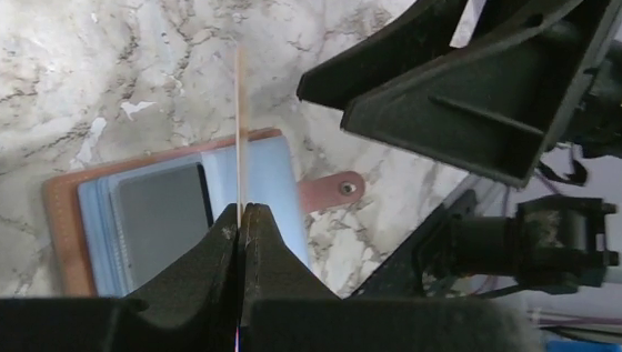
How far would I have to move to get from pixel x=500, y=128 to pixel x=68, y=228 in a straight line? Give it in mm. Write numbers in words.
One hundred eighty-four millimetres
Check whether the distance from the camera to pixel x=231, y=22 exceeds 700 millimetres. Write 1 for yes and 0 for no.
0
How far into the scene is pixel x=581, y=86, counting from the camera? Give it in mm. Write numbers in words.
Two hundred millimetres
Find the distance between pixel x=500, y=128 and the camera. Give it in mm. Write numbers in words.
Two hundred seven millimetres
